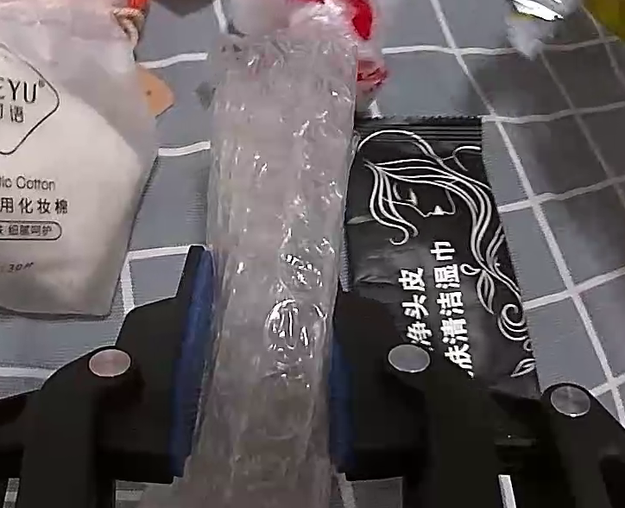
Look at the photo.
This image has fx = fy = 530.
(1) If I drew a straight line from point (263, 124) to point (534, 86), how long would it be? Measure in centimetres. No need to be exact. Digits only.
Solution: 16
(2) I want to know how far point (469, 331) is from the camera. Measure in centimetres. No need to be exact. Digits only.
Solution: 16
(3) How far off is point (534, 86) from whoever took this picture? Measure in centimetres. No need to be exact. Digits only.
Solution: 21
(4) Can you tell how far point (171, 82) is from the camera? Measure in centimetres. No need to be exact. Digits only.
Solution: 18
